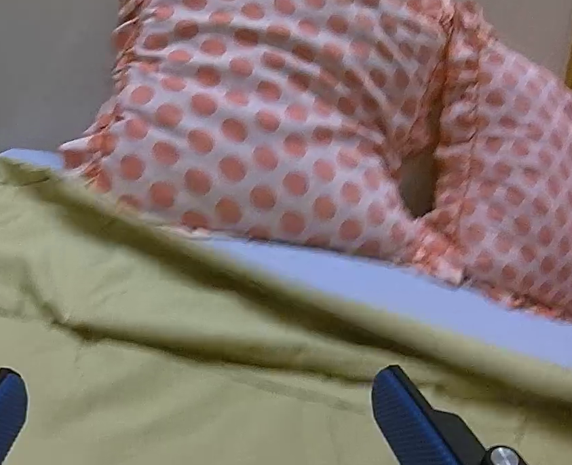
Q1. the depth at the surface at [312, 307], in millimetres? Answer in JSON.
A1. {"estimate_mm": 307}

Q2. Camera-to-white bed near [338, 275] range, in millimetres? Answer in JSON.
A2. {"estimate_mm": 446}

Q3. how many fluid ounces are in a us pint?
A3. 16 fluid ounces

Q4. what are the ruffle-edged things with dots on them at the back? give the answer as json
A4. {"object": "pillows"}

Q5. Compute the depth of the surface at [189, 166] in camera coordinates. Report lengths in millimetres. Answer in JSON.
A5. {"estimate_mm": 423}

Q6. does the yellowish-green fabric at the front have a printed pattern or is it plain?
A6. it's plain, with just some folds and creases in it.

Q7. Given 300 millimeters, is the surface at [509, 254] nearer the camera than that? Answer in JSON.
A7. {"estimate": false}

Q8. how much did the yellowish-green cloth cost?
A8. can't tell from the photo

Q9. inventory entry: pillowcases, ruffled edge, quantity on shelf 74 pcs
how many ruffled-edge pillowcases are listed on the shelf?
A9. 74 pcs

